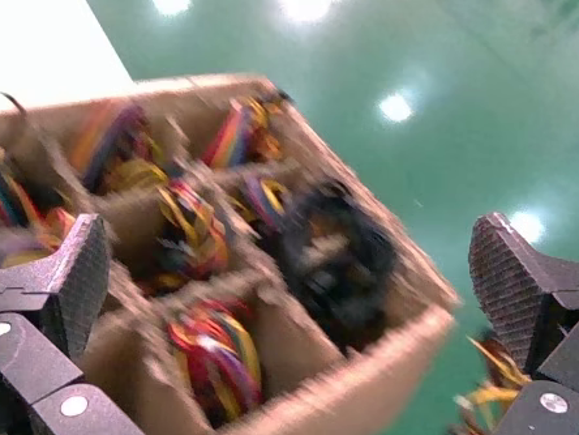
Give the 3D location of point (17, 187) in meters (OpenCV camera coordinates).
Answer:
(-0.167, -0.018, 0.336)

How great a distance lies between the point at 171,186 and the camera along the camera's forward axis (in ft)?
1.27

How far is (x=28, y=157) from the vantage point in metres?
0.37

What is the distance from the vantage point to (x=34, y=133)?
14.64 inches

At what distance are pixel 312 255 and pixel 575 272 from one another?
30.3 cm

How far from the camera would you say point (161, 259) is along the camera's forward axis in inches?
16.02

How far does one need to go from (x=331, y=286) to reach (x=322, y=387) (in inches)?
4.05

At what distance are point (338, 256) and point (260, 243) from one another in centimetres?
6.4

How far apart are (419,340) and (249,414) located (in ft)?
0.39

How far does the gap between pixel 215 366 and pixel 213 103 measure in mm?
218

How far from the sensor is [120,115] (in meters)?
0.39

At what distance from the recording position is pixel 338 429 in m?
0.37

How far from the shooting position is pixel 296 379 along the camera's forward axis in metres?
0.40

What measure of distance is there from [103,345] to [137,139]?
0.15 metres

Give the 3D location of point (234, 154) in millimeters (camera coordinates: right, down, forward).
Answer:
(-44, -49, 443)

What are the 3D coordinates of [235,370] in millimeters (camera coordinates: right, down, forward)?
(-31, 86, 324)

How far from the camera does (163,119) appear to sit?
42.9 centimetres

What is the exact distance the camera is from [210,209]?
36.6 centimetres
